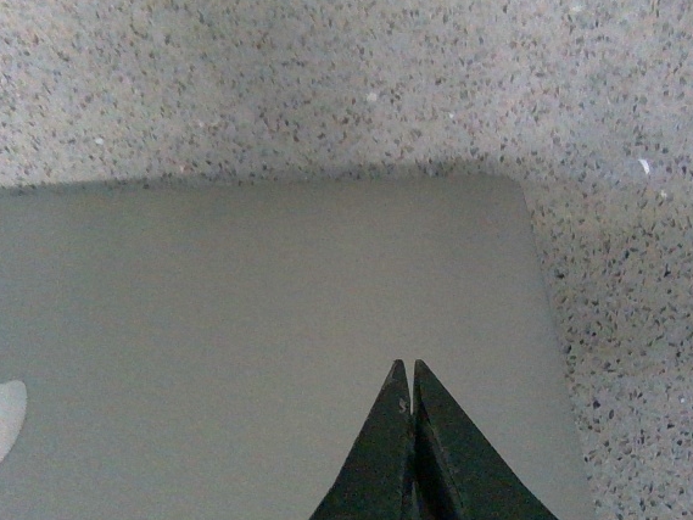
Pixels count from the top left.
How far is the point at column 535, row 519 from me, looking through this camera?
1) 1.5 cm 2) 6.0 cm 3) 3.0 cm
2

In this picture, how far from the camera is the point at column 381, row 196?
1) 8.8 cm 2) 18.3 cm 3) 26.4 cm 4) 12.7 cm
2

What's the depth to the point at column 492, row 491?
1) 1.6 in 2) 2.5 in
2

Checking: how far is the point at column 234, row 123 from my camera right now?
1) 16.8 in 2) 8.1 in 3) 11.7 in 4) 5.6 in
2

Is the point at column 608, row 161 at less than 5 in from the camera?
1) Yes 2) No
2

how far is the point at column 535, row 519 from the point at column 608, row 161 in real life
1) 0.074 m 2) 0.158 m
2

